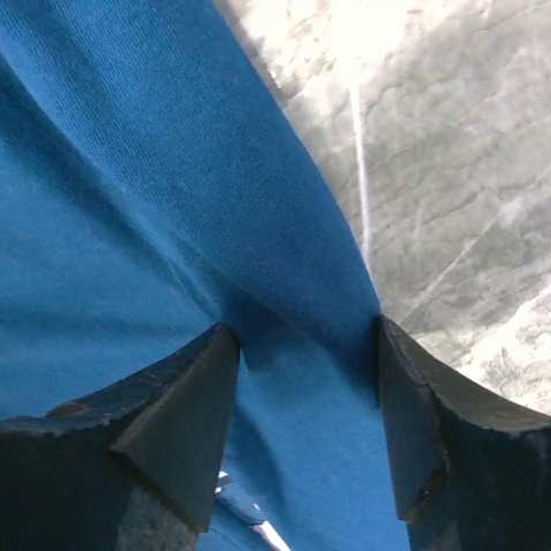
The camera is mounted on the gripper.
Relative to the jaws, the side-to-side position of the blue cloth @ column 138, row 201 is 4.8 centimetres left.
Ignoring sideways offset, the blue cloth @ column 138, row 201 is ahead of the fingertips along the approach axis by 1.7 centimetres.
